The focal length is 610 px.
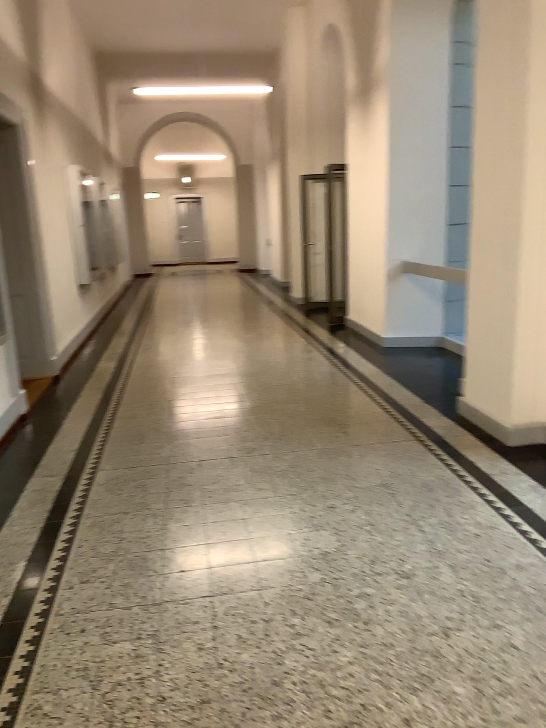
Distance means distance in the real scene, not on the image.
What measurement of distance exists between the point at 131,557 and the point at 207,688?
0.89 m

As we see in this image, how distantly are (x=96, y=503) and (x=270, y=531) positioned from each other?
38.9 inches

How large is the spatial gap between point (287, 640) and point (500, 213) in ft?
9.36

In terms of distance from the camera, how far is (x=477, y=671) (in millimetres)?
1961

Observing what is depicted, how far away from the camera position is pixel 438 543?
2719mm

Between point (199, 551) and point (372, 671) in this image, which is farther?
point (199, 551)

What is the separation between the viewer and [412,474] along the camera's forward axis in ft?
11.3

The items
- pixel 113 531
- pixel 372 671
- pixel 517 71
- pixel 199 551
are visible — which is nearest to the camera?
pixel 372 671

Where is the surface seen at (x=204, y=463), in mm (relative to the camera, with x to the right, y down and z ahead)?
(-424, 622, 3713)

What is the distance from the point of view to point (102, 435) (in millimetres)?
4254

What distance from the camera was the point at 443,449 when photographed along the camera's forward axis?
3795 millimetres

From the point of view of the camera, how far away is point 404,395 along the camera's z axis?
16.2 feet

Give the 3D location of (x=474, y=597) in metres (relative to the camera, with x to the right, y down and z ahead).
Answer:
(0.77, 0.91, 2.34)

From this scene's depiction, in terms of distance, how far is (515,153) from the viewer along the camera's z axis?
3.62 metres

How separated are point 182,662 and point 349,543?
972 millimetres

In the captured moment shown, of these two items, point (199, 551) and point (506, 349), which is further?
point (506, 349)

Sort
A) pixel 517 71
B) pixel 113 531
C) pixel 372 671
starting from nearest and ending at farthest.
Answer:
pixel 372 671 → pixel 113 531 → pixel 517 71

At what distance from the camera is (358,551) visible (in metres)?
2.67

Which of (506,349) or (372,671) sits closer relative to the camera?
(372,671)

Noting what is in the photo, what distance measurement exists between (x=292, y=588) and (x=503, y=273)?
2.44m

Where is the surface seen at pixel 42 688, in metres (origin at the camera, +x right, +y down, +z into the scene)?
(-0.75, 1.06, 1.97)

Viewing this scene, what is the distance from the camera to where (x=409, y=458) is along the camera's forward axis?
3.68 meters

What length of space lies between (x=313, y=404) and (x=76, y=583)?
2.62 metres
